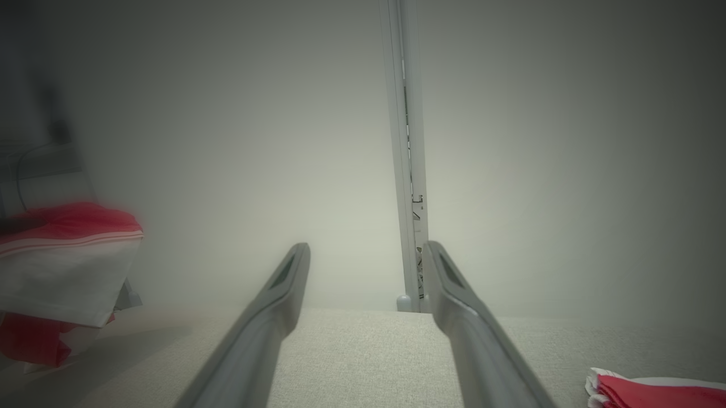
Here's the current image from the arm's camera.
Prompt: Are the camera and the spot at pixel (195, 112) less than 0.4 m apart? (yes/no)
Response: No

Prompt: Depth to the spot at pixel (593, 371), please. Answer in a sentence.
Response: The depth is 0.257 m.

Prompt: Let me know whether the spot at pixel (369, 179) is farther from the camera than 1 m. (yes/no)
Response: No

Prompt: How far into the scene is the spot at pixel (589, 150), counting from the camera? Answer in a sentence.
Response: The depth is 0.532 m.

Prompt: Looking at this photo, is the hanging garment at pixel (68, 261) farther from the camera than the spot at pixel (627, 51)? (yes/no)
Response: No

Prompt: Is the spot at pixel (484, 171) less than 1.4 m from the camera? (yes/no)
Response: Yes

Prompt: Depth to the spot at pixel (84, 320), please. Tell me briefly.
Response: Somewhere near 0.329 m.

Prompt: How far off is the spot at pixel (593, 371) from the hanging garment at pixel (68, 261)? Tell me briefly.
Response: Somewhere around 0.578 m.

